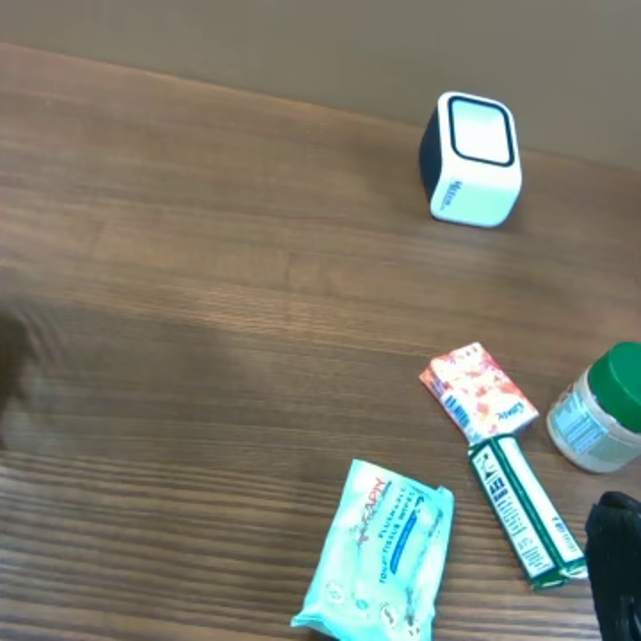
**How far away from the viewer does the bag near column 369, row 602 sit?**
About 30.7 cm

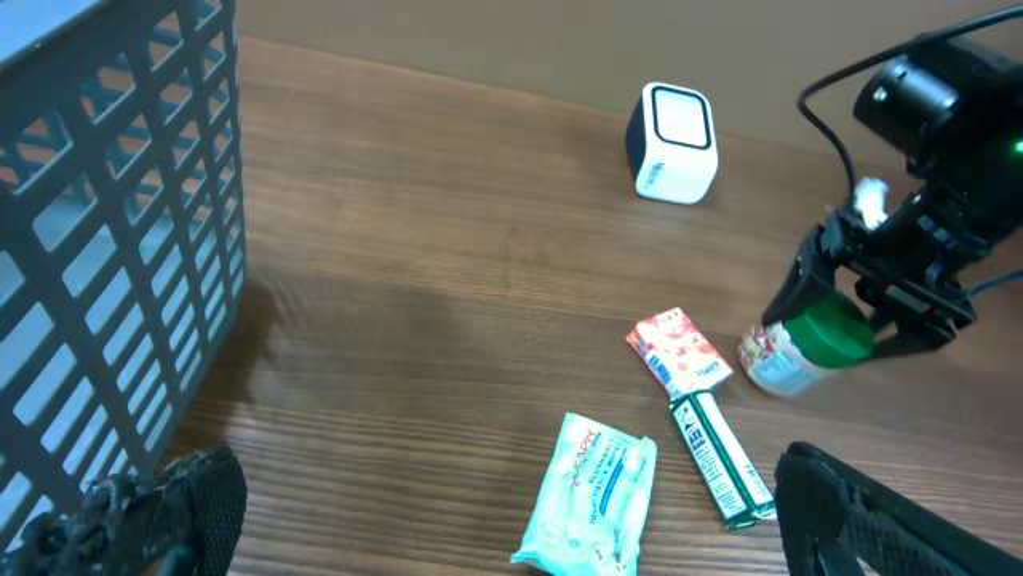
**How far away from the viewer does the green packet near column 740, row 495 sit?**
About 35.5 cm

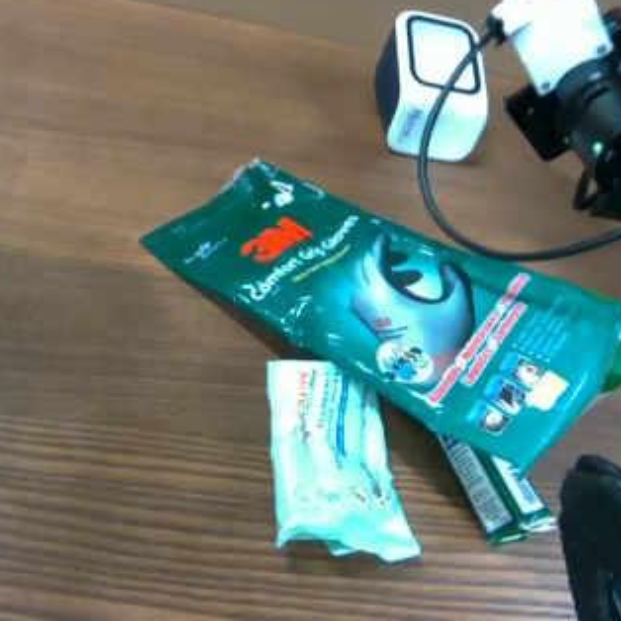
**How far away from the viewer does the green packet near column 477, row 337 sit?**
About 37.3 cm

